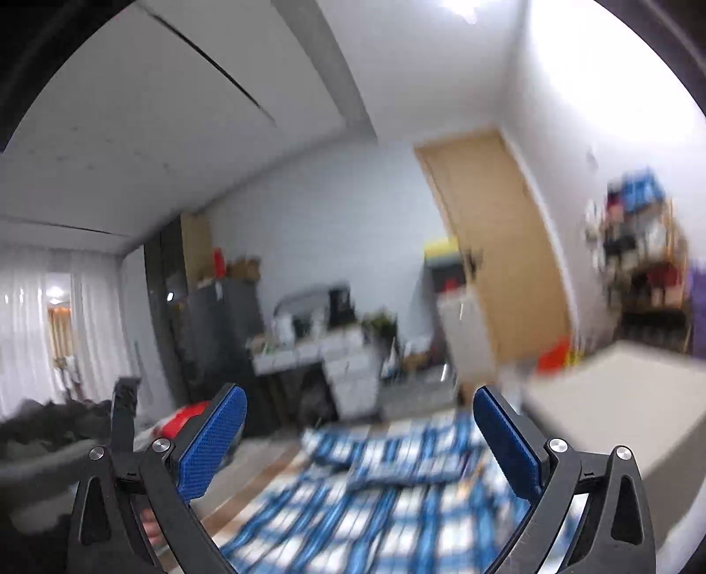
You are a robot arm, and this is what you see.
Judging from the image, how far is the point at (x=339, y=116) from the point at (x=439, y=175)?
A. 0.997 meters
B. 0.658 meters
A

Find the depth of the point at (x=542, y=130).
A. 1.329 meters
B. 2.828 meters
A

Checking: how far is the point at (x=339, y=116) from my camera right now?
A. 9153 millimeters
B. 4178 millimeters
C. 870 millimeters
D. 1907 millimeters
D

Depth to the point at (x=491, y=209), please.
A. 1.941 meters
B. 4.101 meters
A

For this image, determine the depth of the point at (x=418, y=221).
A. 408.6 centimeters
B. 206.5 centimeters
B

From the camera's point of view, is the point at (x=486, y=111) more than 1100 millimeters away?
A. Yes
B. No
A

